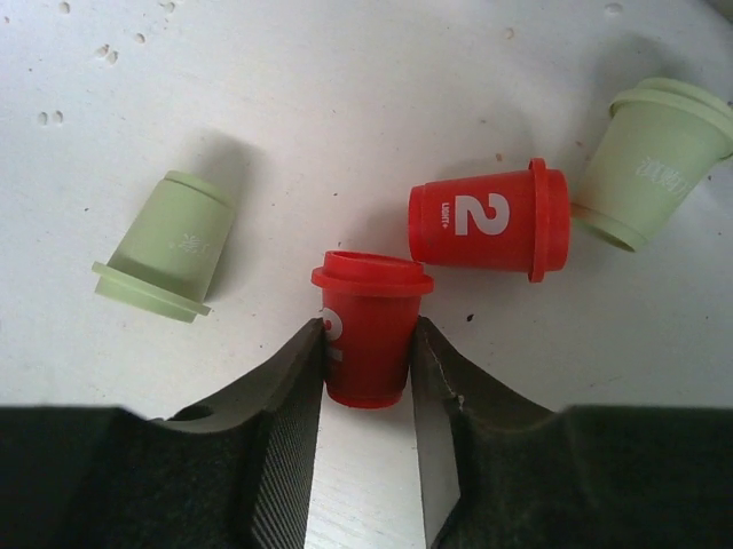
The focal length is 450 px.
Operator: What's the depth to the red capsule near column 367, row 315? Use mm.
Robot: The depth of the red capsule near column 367, row 315 is 124 mm.
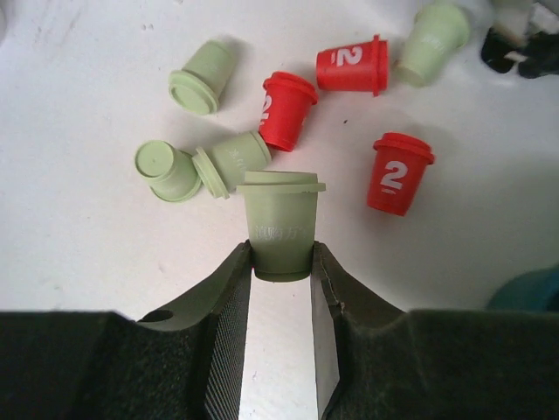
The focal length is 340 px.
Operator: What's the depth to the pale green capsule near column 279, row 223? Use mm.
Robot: The depth of the pale green capsule near column 279, row 223 is 128 mm.
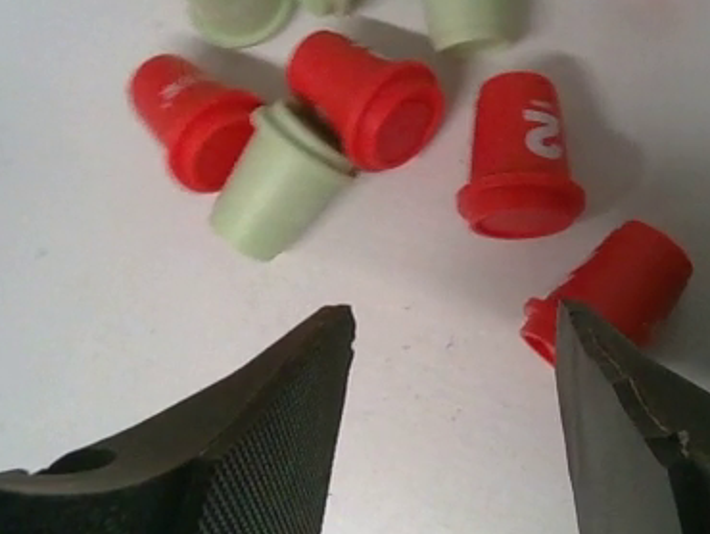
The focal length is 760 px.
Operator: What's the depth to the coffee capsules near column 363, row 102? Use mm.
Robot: The depth of the coffee capsules near column 363, row 102 is 212 mm.
